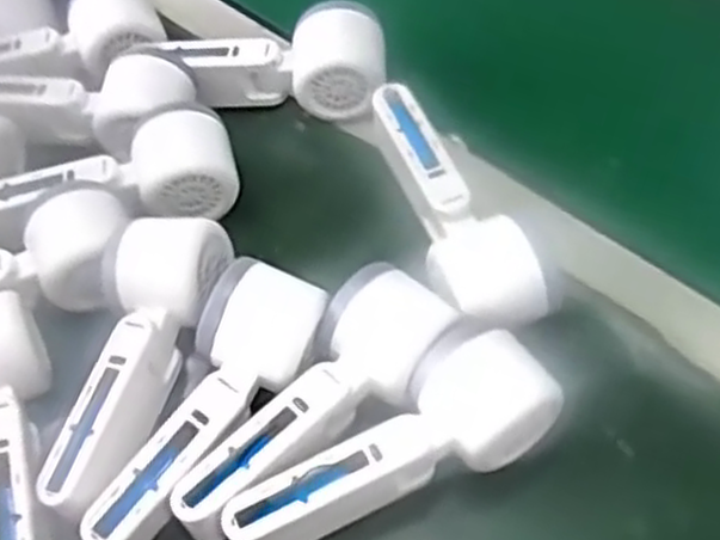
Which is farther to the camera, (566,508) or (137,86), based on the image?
(137,86)

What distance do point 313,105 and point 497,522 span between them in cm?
28.3

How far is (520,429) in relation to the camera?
1.439 ft

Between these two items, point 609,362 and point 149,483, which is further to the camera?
point 609,362

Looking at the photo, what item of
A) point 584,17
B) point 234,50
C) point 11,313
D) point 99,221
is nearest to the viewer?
point 11,313

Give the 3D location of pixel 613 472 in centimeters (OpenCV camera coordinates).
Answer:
(12.2, 9.8, 45.8)

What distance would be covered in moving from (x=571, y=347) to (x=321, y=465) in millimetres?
148

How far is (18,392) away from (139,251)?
0.096 meters

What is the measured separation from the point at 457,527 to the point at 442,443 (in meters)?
0.044

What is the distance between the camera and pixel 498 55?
1.047m

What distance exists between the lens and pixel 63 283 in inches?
19.84

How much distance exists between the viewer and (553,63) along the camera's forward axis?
1.063m

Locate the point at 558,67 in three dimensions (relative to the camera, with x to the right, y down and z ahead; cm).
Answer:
(21.8, -22.3, 106.6)

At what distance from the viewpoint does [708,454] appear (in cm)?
45.9

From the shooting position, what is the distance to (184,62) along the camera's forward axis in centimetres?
58.2

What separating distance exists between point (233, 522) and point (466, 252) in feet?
0.593

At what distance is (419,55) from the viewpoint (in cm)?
103.5

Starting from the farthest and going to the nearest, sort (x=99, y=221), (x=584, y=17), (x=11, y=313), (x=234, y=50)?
1. (x=584, y=17)
2. (x=234, y=50)
3. (x=99, y=221)
4. (x=11, y=313)

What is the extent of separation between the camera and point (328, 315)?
1.521 feet

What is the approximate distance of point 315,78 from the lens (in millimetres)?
582

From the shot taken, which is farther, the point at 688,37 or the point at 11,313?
the point at 688,37

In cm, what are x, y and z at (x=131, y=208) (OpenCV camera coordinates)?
(-13.1, -3.5, 53.4)

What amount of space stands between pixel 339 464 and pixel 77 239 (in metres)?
0.205
